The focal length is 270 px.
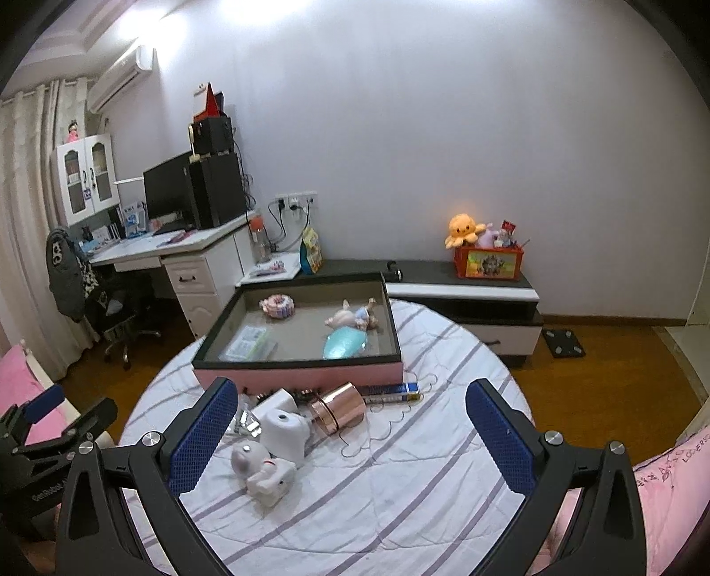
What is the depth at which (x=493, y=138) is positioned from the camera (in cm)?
103.8

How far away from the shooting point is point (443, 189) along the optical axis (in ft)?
4.065

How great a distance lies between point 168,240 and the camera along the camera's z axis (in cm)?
118.8

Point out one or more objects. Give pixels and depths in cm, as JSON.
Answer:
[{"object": "small doll", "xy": [353, 316], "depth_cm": 42.0}, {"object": "round pink toy", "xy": [277, 306], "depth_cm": 48.6}, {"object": "white block", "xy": [284, 430], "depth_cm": 24.6}, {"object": "blue pen box", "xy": [390, 390], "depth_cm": 32.2}, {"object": "orange toy bin", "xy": [487, 262], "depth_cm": 116.7}, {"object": "round striped table", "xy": [399, 488], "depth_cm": 22.1}]

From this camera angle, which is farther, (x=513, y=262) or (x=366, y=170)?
(x=366, y=170)

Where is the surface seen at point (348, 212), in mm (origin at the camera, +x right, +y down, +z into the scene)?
(-6, -489, 1400)

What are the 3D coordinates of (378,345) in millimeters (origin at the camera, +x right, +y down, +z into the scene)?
(44, 63, 410)

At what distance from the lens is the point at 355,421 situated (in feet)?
0.985

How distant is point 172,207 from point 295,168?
33.01 inches

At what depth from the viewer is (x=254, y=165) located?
4.423 ft

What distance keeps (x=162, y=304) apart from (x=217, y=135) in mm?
1685

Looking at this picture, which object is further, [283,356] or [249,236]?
[249,236]

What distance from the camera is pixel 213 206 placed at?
46.01 inches

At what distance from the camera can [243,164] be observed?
1349 millimetres

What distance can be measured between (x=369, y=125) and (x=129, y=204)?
2023 millimetres

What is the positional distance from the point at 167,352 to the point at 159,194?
1.059 m

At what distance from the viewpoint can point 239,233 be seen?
132.8cm
